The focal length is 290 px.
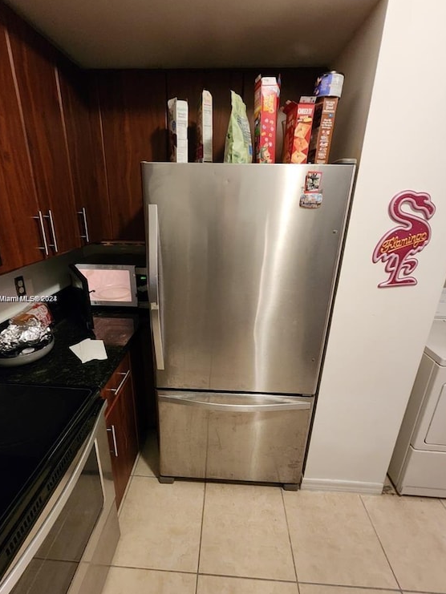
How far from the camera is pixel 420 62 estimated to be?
1.06m

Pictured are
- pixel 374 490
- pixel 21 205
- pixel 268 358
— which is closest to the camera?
pixel 21 205

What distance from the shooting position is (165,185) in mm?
1120

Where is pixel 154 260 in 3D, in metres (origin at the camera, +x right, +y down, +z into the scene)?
(-0.29, -0.15, 1.18)

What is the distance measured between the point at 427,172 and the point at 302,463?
1.51 m

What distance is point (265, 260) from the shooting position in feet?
3.98

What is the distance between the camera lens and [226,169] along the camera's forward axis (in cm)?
110

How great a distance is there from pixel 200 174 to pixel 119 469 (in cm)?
141

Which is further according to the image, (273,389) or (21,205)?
(273,389)

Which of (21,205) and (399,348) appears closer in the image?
(21,205)

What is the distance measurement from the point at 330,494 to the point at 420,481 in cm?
48

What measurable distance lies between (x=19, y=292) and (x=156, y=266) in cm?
84

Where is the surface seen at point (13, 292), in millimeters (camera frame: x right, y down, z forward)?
(-1083, -24, 1416)

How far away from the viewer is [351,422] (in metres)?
1.52

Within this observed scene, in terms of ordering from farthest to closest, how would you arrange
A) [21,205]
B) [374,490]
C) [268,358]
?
[374,490], [268,358], [21,205]

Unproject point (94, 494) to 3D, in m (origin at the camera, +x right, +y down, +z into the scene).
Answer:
(-0.48, 0.73, 1.02)

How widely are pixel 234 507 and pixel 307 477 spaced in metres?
0.44

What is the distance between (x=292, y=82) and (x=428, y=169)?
0.88 m

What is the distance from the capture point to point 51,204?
126cm

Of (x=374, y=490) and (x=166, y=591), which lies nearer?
(x=166, y=591)

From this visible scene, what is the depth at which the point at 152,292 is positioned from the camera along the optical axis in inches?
48.5

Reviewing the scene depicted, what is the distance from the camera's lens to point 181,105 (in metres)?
1.21

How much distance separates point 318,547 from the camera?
138cm
